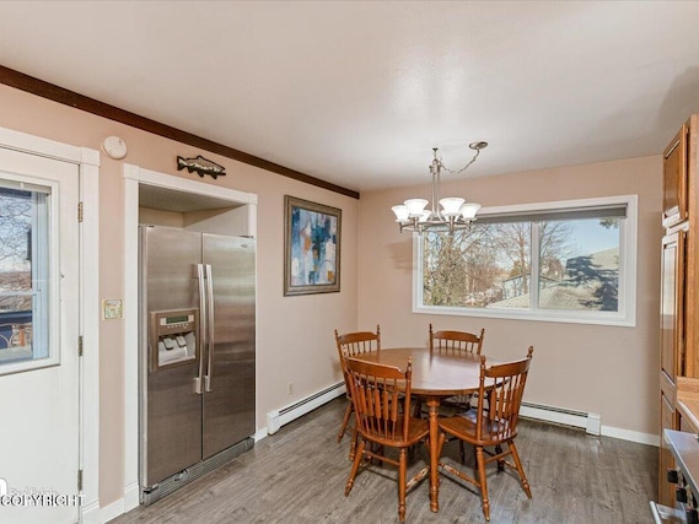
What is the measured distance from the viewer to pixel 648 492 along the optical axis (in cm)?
251

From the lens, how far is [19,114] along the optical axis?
6.07 ft

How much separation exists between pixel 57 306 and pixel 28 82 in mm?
1153

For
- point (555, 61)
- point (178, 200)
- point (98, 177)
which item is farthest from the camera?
point (178, 200)

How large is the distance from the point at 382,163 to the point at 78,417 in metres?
2.89

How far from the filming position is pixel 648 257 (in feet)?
10.6

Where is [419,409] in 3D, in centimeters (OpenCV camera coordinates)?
(59, 126, 321)

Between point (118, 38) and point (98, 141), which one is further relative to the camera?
point (98, 141)

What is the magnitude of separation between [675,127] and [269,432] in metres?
3.84

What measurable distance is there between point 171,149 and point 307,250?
1666 mm

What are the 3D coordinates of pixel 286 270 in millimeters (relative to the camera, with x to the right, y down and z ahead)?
(-602, 84, 3597)

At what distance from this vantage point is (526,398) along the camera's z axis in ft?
12.3

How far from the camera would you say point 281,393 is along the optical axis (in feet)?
11.7

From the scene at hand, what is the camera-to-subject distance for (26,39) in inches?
62.2

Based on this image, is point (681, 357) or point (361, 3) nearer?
point (361, 3)

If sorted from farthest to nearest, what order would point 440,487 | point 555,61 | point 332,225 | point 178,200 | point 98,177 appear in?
point 332,225 → point 178,200 → point 440,487 → point 98,177 → point 555,61

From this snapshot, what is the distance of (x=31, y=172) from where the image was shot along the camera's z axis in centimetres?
190

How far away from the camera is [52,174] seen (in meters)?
1.97

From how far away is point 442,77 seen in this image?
1.91 metres

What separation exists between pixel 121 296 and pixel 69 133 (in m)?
0.96

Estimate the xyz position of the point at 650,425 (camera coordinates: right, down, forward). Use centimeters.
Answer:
(254, 138, 322)

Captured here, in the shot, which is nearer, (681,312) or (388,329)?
(681,312)

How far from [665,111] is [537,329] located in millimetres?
2094
